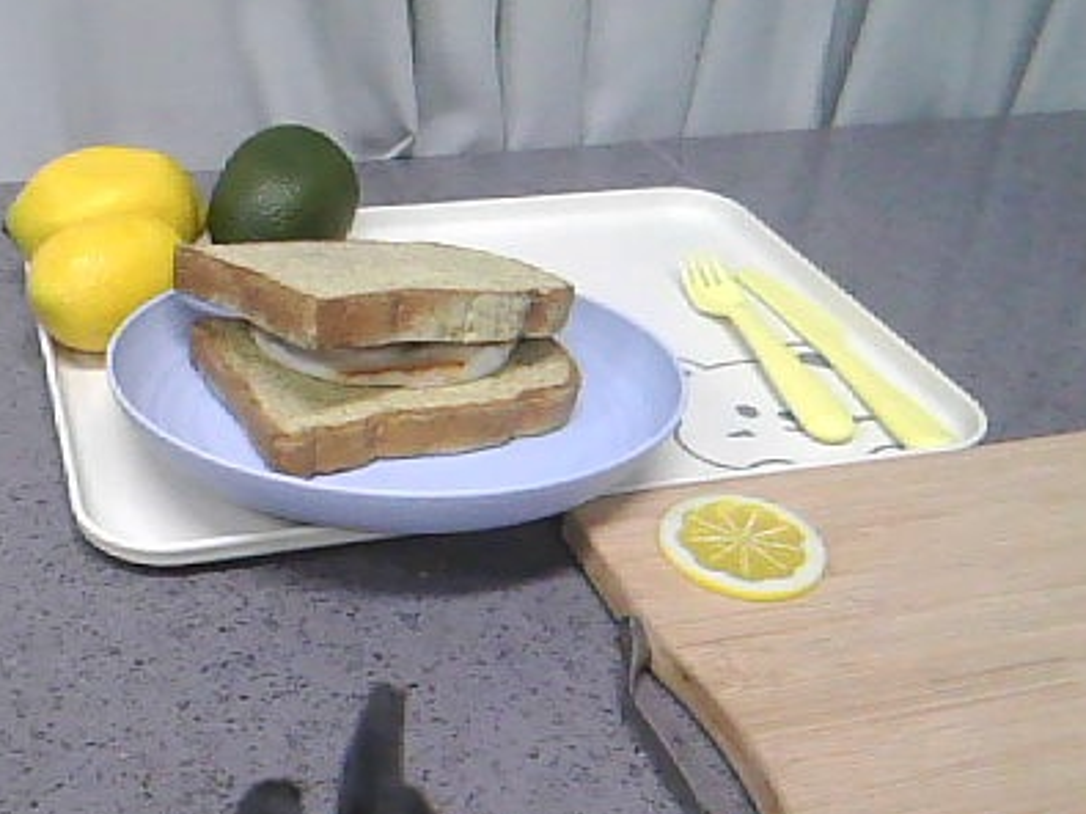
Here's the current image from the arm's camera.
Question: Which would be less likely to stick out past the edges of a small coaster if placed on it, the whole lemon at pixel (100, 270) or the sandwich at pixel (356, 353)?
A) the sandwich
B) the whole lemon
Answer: B

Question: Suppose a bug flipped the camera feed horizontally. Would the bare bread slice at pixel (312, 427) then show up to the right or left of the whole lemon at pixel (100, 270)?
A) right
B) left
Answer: B

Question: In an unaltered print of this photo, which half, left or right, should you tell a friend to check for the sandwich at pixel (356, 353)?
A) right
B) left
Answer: B

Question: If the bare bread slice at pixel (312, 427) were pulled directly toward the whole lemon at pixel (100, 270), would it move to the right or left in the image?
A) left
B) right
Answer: A

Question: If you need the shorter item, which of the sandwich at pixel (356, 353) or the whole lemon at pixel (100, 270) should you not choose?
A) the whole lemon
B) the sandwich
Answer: B

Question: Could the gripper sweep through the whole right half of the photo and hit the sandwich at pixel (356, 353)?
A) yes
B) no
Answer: B

